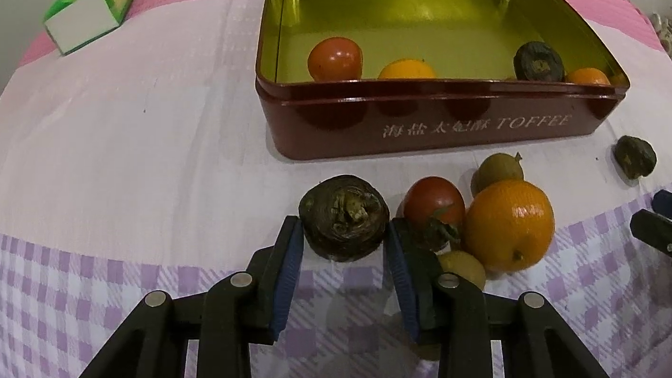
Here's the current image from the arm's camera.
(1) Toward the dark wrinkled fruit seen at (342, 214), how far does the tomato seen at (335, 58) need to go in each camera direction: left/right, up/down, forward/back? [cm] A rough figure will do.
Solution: right 0 centimeters, down 7 centimeters, back 4 centimeters
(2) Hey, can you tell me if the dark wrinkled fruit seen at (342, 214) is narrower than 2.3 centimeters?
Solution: nope
